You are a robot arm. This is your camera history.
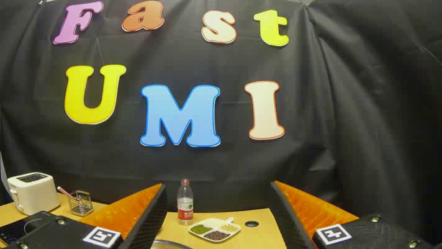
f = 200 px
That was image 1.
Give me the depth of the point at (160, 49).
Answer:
Maybe 89.4 cm.
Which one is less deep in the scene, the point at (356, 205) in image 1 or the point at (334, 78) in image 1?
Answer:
The point at (356, 205) in image 1 sits closer.
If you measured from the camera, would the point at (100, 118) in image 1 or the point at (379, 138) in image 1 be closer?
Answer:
I'd say the point at (379, 138) in image 1.
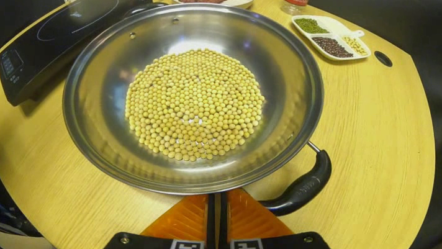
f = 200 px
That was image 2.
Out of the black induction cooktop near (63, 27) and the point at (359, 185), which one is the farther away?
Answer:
I think the black induction cooktop near (63, 27).
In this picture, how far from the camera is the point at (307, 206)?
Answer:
Looks like 18.1 cm.
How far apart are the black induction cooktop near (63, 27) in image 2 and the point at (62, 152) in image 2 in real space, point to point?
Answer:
Approximately 27.1 cm.
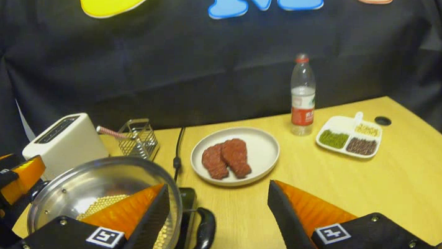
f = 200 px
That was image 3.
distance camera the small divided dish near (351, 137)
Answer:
It's about 41.1 cm away.
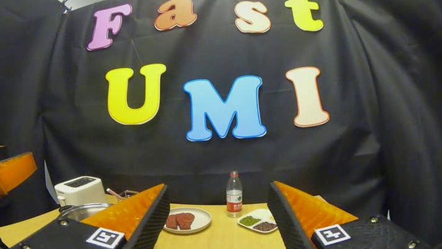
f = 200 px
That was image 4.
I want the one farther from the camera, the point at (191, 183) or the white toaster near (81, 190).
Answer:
Farther: the point at (191, 183)
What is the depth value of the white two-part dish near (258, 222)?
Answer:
I'd estimate 63.3 cm.
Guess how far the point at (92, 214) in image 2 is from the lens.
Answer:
Approximately 16.3 cm.
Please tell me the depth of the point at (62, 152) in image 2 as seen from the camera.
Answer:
I'd estimate 19.2 cm.
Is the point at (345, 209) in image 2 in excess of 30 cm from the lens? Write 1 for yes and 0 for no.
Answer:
0
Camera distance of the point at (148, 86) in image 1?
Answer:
Looks like 85.3 cm.
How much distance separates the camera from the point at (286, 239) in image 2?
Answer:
The depth is 7.2 cm.
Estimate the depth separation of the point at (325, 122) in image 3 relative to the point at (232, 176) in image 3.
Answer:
That's about 7.7 cm.
